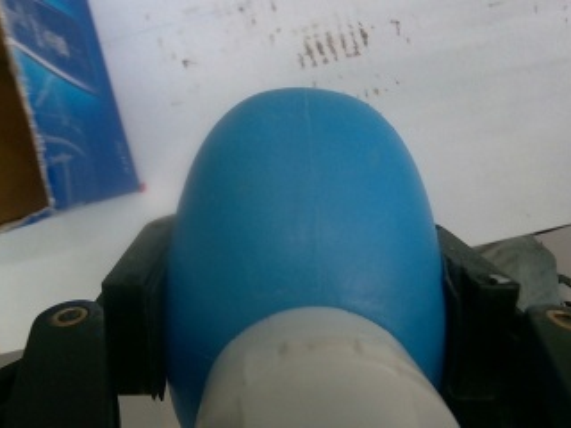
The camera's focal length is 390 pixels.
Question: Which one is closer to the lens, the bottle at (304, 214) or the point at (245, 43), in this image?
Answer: bottle at (304, 214)

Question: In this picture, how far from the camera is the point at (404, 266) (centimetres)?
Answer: 7.6

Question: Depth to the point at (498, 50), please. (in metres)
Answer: 0.405

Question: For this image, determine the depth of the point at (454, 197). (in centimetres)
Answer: 42.6

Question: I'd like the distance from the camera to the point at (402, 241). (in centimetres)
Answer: 7.8

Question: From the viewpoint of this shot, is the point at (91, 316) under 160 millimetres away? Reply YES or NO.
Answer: YES

